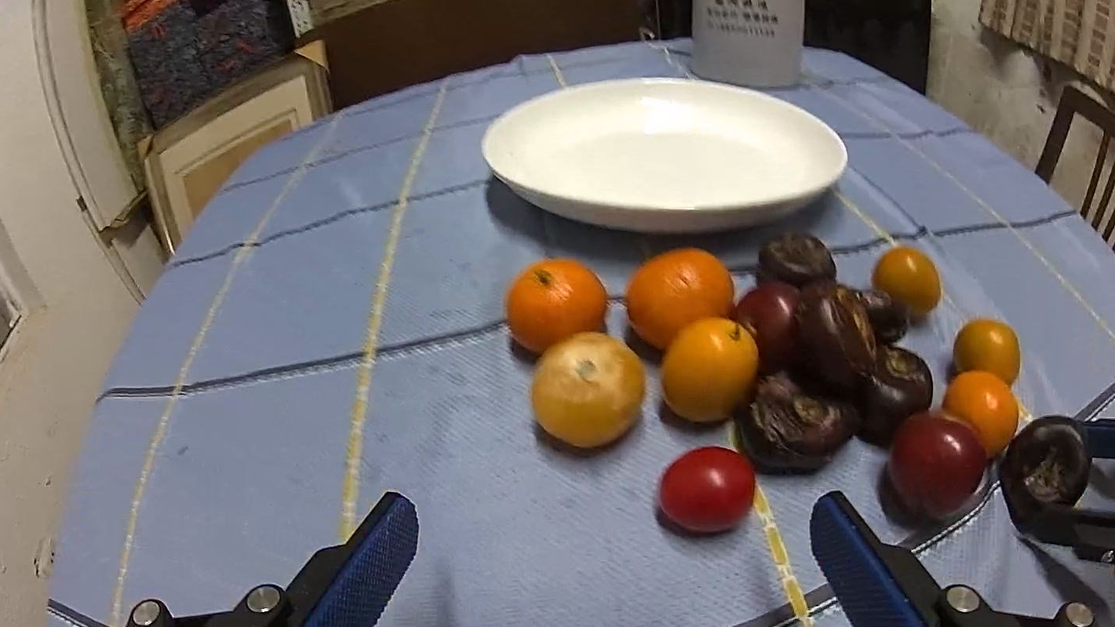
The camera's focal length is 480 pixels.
(1) Hauling the red tomato at column 708, row 486 over to the red apple at column 934, row 455, which side of the red tomato at column 708, row 486 is the trailing side, right or left?
Solution: Left.
(2) If something is placed just left of the red tomato at column 708, row 486 in the picture, is it on the side of the red tomato at column 708, row 486 that faces the red apple at column 934, row 455?
Solution: No.
